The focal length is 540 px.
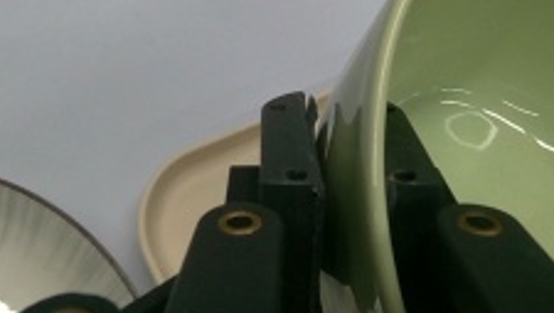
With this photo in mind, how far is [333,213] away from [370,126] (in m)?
0.017

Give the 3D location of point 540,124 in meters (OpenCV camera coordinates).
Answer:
(0.067, -0.008, 0.135)

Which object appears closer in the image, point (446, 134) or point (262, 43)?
point (446, 134)

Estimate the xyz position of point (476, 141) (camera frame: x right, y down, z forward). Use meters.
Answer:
(0.052, -0.004, 0.141)

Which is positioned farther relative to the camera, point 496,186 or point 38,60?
point 38,60

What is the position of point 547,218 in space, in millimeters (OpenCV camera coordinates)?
(73, 16, 146)

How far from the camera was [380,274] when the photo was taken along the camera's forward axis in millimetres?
71

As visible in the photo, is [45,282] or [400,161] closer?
[400,161]

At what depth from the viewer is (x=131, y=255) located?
21.0 centimetres

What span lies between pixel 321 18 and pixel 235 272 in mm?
242

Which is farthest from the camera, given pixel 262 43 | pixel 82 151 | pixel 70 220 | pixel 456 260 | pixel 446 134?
pixel 262 43

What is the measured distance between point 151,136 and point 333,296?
0.161m

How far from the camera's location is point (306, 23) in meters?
0.281

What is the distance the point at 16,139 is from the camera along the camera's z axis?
217 millimetres

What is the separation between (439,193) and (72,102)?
193mm

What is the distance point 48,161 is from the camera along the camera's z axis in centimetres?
21.7

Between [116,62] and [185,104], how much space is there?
0.124 feet

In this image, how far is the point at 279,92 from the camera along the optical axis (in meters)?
0.259

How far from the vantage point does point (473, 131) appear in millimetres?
140

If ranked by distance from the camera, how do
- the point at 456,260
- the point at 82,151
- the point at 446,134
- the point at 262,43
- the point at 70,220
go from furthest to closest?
the point at 262,43
the point at 82,151
the point at 70,220
the point at 446,134
the point at 456,260

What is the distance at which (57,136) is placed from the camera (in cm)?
22.3

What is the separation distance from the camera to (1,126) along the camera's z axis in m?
0.218

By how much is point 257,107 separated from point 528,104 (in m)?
0.140
